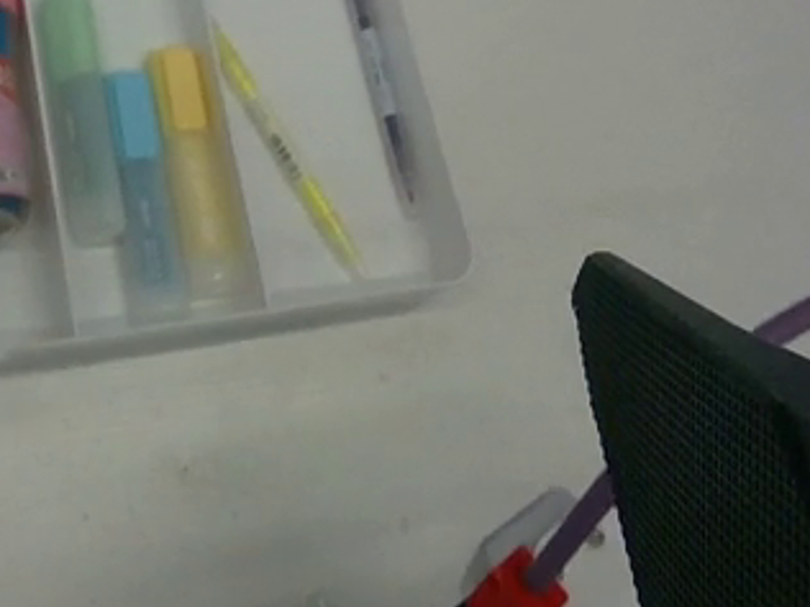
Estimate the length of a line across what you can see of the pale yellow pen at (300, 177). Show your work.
Actual size ≈ 12.9 cm
Edges: (213, 35), (355, 267)
Apparent size = sqrt((355 - 213)^2 + (267 - 35)^2) = 272 px
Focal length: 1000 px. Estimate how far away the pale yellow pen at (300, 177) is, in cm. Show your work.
Distance = focal length * actual size / apparent size = 1000 * 12.9 / 272 = 47.4 cm
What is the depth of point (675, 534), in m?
0.109
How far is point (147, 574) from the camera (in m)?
0.384
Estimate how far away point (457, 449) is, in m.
0.453
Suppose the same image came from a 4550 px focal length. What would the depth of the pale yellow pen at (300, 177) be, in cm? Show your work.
Distance = focal length * actual size / apparent size = 4550 * 12.9 / 272 = 215.8 cm
